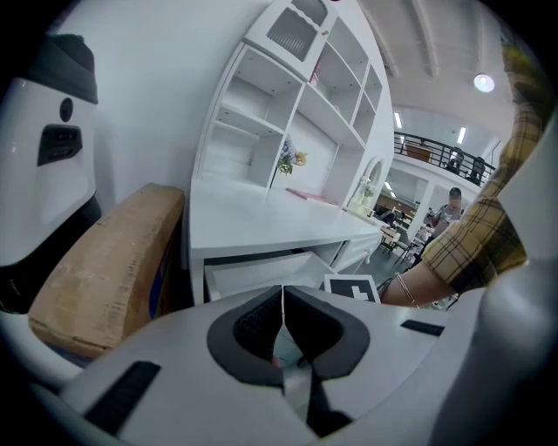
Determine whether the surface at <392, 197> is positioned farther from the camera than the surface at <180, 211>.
Yes

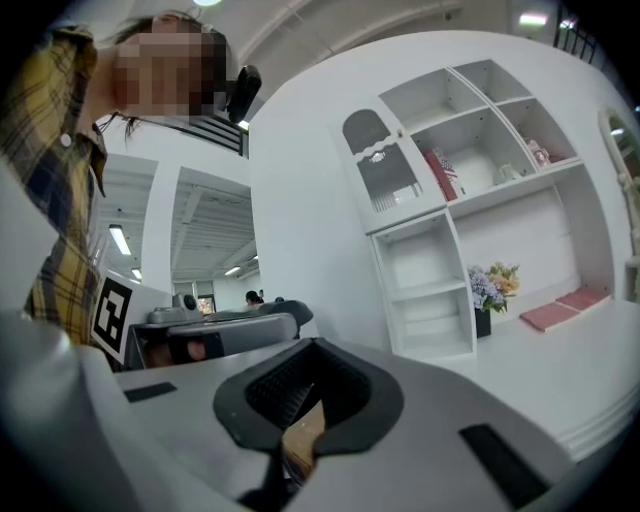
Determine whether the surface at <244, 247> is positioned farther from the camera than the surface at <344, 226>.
Yes

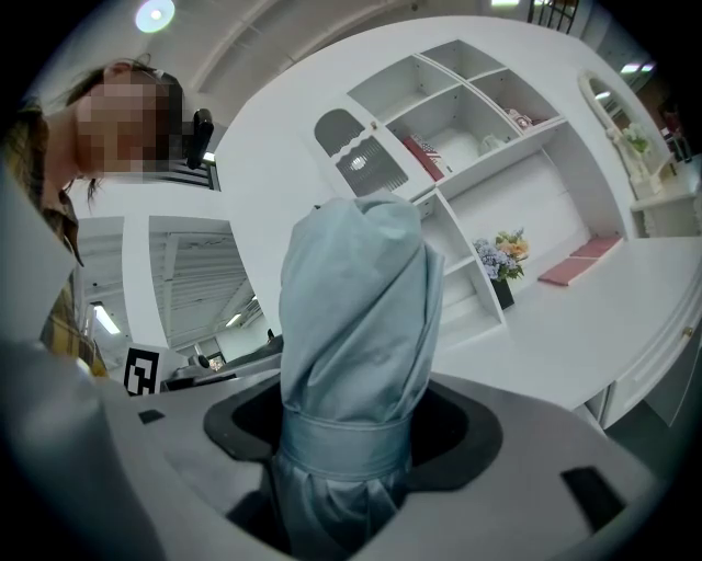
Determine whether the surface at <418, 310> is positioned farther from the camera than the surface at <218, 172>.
No

